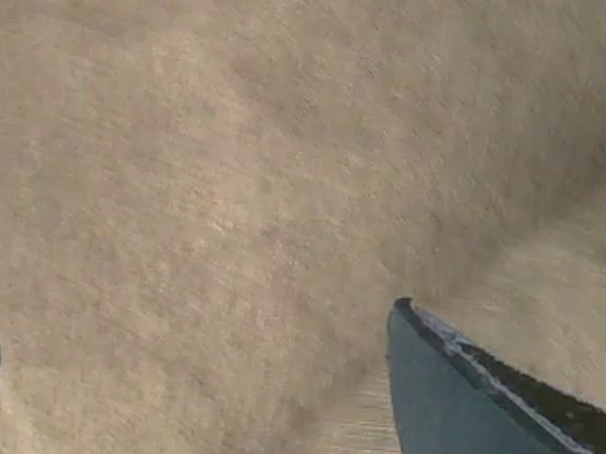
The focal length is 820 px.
range to the spot at pixel 249,42 (meters)	0.244
the spot at pixel 232,232 camera depth (meters)	0.261
the spot at pixel 310,206 distance from lens (meters)	0.243
the spot at pixel 413,276 distance to camera (meters)	0.230
depth at the spot at pixel 160,268 (meters)	0.282
est. distance the spot at pixel 232,232 to the spot at pixel 464,38 (meters)	0.094
depth of the spot at pixel 464,38 (meters)	0.209
the spot at pixel 228,321 distance to camera (meters)	0.269
